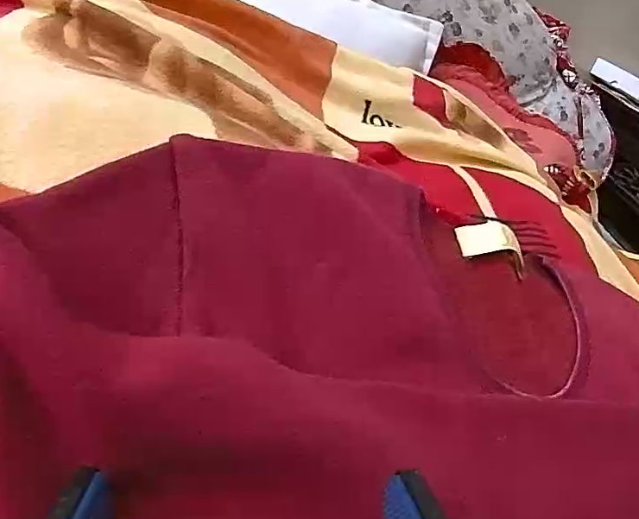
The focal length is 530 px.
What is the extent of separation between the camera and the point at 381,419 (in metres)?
0.154

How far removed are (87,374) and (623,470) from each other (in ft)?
0.706

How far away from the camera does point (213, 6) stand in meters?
0.422

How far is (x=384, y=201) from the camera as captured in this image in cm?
22.8

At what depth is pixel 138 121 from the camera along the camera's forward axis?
0.202 m

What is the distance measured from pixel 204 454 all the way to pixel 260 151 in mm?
120

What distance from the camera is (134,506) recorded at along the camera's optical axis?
0.107 metres

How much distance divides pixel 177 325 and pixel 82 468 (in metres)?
0.062

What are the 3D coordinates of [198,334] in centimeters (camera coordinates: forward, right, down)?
(15.1, -3.5, 2.2)

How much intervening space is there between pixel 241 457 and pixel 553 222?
39.5 cm

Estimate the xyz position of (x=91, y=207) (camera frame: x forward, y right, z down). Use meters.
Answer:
(0.153, -0.070, -0.018)

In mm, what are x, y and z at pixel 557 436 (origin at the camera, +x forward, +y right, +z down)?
(189, 97, 66)

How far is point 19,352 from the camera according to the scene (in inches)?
4.41

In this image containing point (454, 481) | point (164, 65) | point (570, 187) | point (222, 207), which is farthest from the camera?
point (570, 187)

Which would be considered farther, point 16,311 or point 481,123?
point 481,123

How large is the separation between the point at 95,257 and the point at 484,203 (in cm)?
34.2

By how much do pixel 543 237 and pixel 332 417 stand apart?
12.55 inches

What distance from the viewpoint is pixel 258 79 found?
0.359 meters

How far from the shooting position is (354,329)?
18.4 centimetres

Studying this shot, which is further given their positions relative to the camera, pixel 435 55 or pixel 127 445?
pixel 435 55

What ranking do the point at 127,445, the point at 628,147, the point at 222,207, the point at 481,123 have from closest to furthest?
the point at 127,445 < the point at 222,207 < the point at 481,123 < the point at 628,147

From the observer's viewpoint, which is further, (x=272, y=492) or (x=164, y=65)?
(x=164, y=65)

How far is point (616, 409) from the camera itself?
21.6 centimetres
